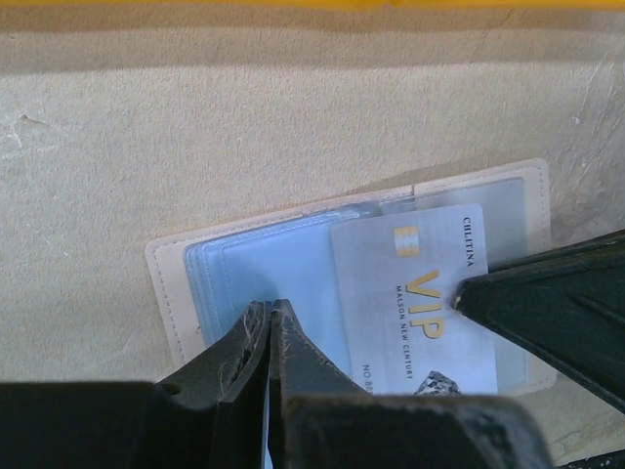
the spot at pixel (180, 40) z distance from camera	5.3 inches.
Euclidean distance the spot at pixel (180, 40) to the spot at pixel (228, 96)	0.9 inches.
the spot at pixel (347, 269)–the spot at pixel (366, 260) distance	0.3 inches.
